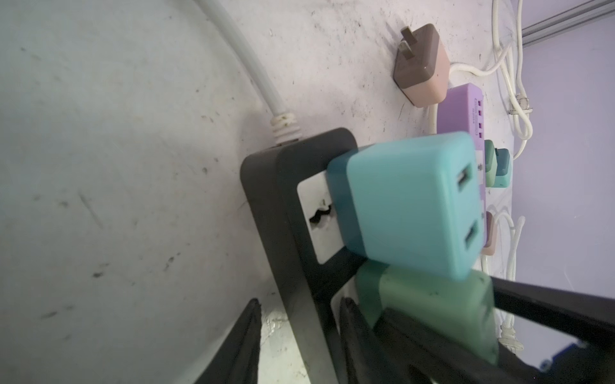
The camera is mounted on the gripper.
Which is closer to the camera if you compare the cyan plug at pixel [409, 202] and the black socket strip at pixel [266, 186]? That's the cyan plug.
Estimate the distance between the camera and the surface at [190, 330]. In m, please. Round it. That's 0.09 m.
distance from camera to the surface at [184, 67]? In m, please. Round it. Estimated at 0.09 m.
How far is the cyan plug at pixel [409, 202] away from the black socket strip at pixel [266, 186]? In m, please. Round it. Looks like 0.05 m.
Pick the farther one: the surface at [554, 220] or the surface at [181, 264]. It's the surface at [554, 220].
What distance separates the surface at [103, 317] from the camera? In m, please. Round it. It's about 0.07 m away.
